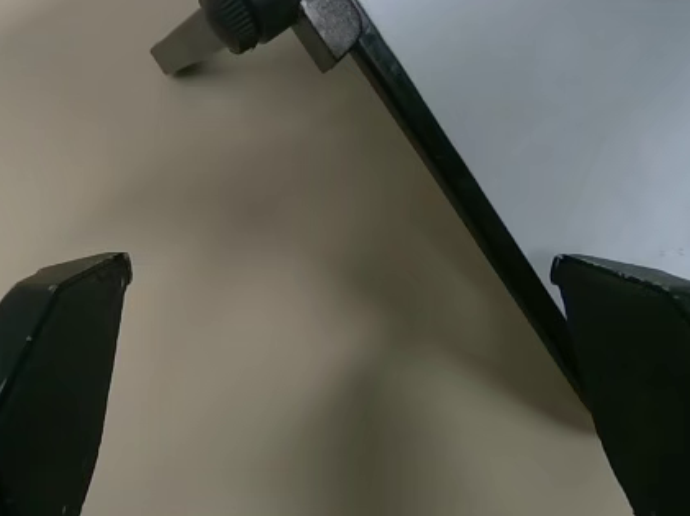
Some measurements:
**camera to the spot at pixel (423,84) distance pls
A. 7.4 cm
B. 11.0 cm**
B. 11.0 cm

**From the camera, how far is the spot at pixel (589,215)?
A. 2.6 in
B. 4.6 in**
B. 4.6 in

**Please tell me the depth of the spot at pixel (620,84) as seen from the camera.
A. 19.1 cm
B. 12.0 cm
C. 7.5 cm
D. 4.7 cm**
B. 12.0 cm

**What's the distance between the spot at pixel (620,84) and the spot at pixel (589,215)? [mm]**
25 mm

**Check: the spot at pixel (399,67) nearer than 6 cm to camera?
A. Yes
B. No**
B. No

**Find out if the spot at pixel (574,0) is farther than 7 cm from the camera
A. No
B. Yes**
B. Yes

